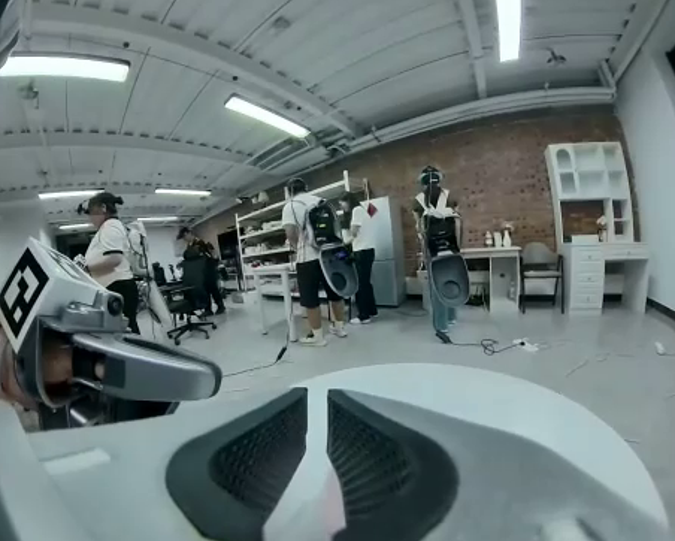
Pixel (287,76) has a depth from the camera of 205 centimetres.
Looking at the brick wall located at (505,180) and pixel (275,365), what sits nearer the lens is pixel (275,365).
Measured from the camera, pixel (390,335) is 216 centimetres away.
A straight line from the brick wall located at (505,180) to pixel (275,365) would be 346 centimetres long.
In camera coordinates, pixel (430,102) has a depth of 274 centimetres.
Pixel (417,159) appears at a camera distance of 314 centimetres.
